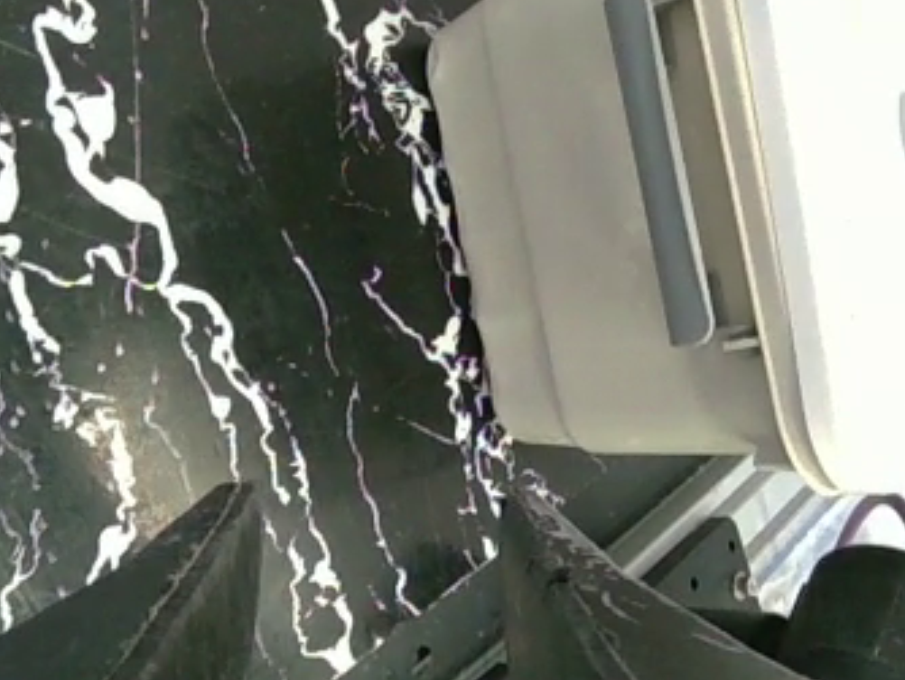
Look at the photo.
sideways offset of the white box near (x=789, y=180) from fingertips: Right by 114 millimetres
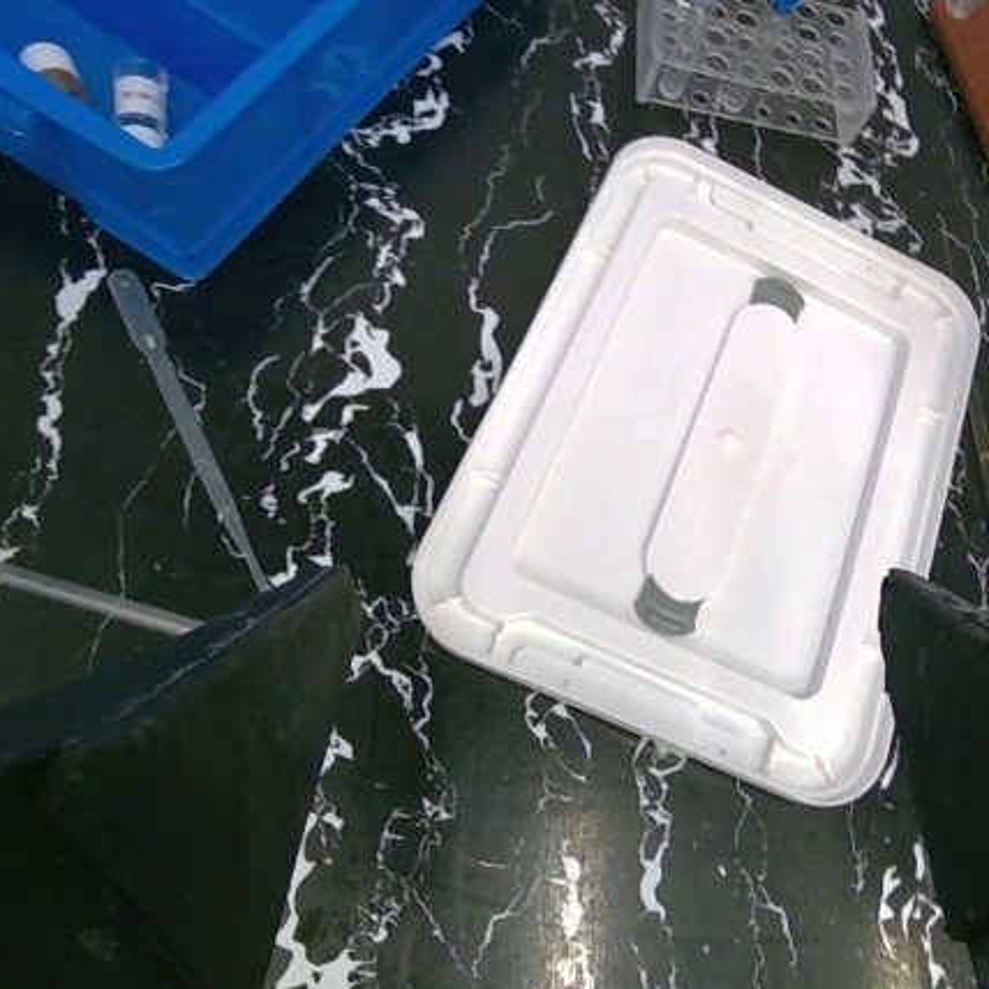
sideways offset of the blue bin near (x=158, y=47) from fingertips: Left by 217 millimetres
